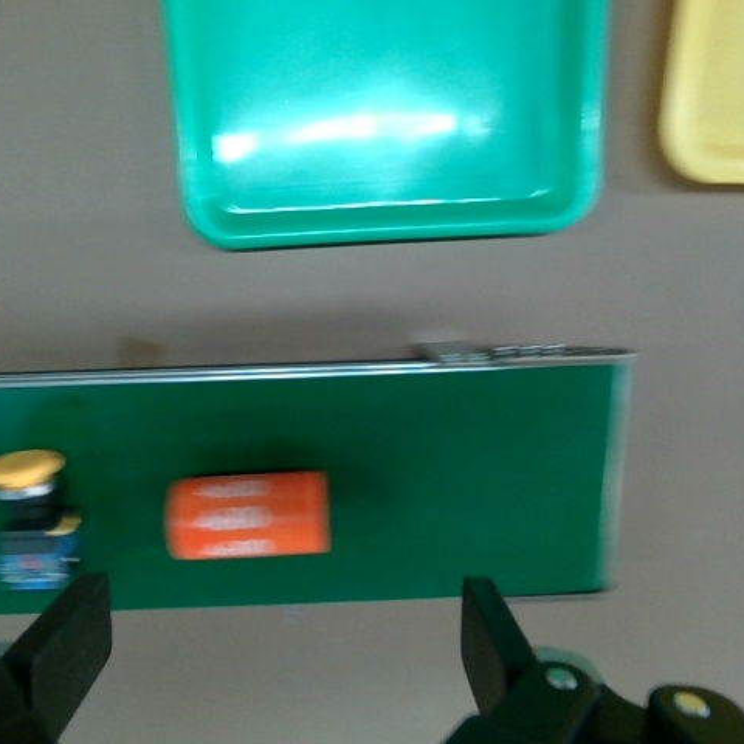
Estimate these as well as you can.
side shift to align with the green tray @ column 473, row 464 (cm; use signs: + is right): 9.7
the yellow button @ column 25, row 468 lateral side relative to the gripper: left
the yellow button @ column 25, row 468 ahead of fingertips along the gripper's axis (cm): 17.9
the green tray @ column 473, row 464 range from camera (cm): 35.6
